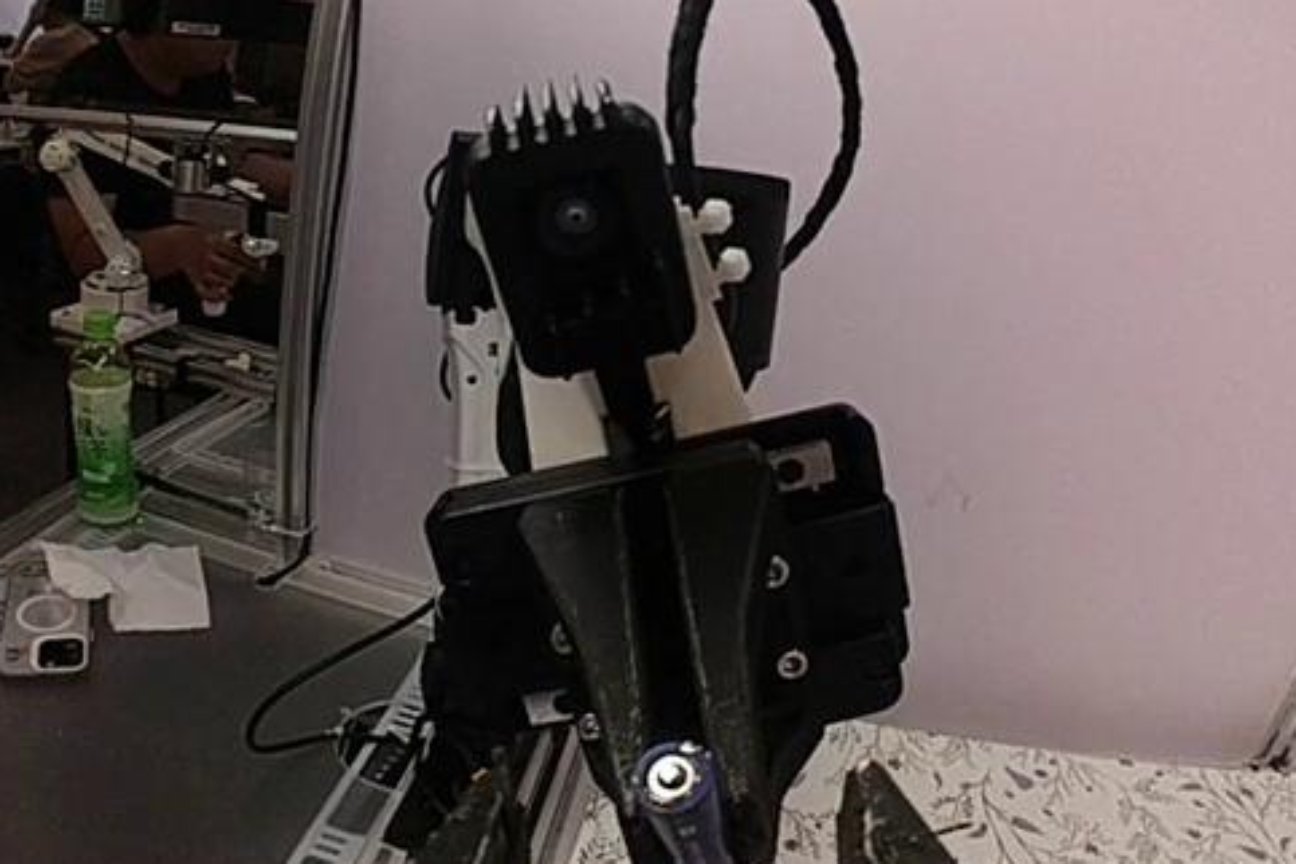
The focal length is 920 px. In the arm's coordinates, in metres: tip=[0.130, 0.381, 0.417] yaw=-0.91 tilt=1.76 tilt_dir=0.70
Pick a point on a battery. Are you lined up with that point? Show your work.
Battery: pixel (704, 827)
Where the gripper would land if it went straight down: below the image
Gap right in the image: about 0.007 m
Gap up in the image: about 0.010 m
Image right, in the arm's axes = (cos(yaw), sin(yaw)) = (cos(-0.91), sin(-0.91)) = (0.614, -0.790)
Image up, in the arm's axes = (-sin(yaw), cos(yaw)) = (0.790, 0.614)
Move = gap right * image right + gap up * image up = 0.007 * (0.614, -0.790) + 0.010 * (0.790, 0.614) = (0.012, 0.001) m
New position = tip + move = (0.130, 0.381) + (0.012, 0.001) = (0.142, 0.382) m
Length of the move = sqrt(0.012^2 + 0.001^2) = 0.012 m
Lined up (within 0.02 m)? 0.012 < 0.02, so yes
